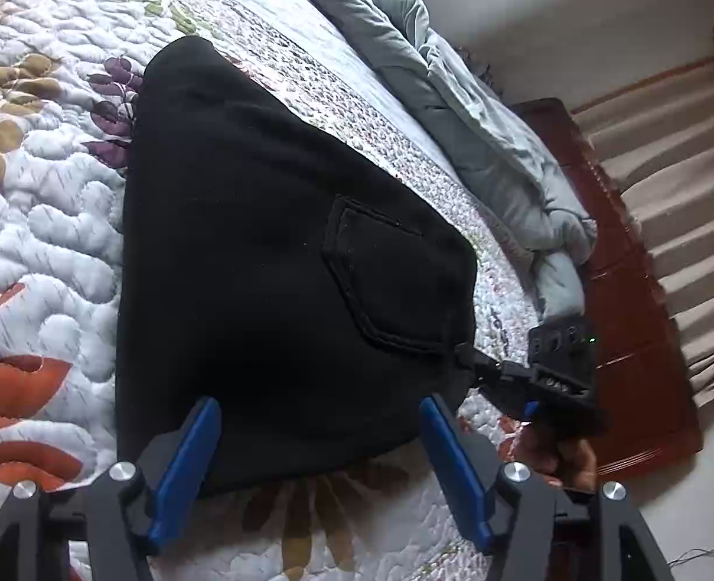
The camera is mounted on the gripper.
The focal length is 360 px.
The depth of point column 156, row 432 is ten centimetres.
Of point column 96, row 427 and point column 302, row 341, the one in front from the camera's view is point column 96, row 427.
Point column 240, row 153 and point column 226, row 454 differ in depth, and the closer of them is point column 226, row 454.
